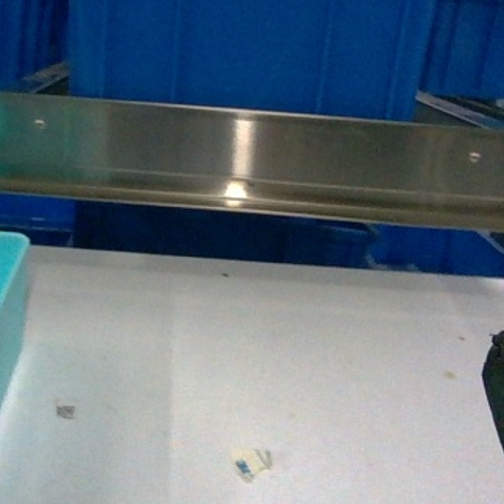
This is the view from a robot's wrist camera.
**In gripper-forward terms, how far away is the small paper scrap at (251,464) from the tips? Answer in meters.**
0.207m.

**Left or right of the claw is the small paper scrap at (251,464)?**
Right.

